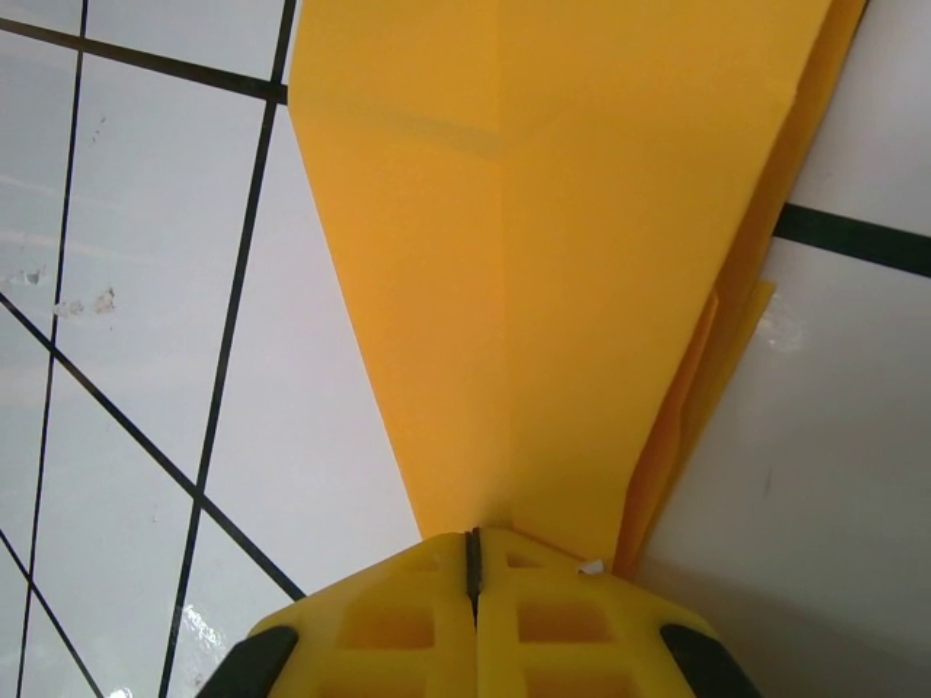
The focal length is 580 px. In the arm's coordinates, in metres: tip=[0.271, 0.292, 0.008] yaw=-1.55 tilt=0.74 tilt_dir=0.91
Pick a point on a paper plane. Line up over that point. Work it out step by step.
Paper plane: at (582, 262)
Going straight down, the gripper lands at: (487, 561)
Gap right in the picture ≈ 0.020 m
Gap up in the picture ≈ 0.048 m
Picture right, in the arm's axes = (cos(yaw), sin(yaw)) = (cos(-1.55), sin(-1.55)) = (0.021, -1.000)
Picture up, in the arm's axes = (-sin(yaw), cos(yaw)) = (1.000, 0.021)
Move = gap right * picture right + gap up * picture up = 0.020 * (0.021, -1.000) + 0.048 * (1.000, 0.021) = (0.048, -0.019) m
Target = tip + move = (0.271, 0.292) + (0.048, -0.019) = (0.319, 0.273) m
Length of the move = sqrt(0.048^2 + (-0.019)^2) = 0.052 m
Lined up before the move (within 0.02 m)? 0.052 >= 0.02, so no
